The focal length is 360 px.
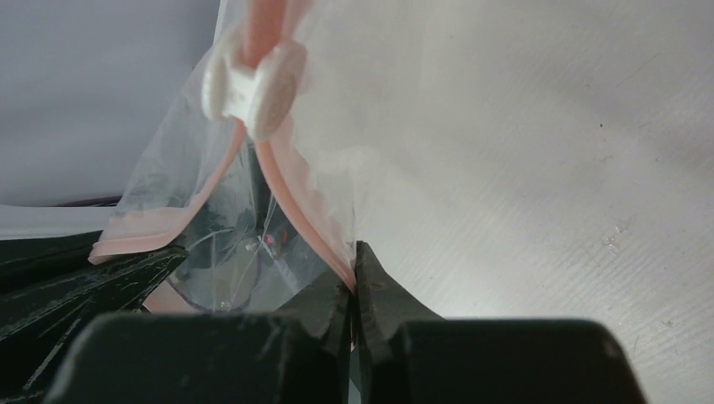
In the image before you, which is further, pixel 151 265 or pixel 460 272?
pixel 460 272

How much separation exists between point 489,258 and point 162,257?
0.225m

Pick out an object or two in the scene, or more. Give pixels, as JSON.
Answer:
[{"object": "white slider", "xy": [252, 81]}]

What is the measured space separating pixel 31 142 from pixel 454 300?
2.114 ft

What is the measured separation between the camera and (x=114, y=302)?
0.519 feet

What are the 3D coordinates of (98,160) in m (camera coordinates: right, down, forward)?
(-0.436, -0.069, 0.624)

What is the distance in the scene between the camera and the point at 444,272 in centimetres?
31.0

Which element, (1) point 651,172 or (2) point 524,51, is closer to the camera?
(1) point 651,172

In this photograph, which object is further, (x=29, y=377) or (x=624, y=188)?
(x=624, y=188)

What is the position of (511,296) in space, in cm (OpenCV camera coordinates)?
(12.0, 7.2, 26.9)

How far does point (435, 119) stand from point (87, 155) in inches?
23.68

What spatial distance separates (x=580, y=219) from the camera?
23.1 cm

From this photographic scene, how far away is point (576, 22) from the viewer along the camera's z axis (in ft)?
0.707

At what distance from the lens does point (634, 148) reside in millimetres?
206

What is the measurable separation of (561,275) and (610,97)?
4.61 inches

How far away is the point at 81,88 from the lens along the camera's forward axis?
1.774ft

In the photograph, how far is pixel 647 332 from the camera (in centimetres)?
21.0

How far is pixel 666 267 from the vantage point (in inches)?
7.92
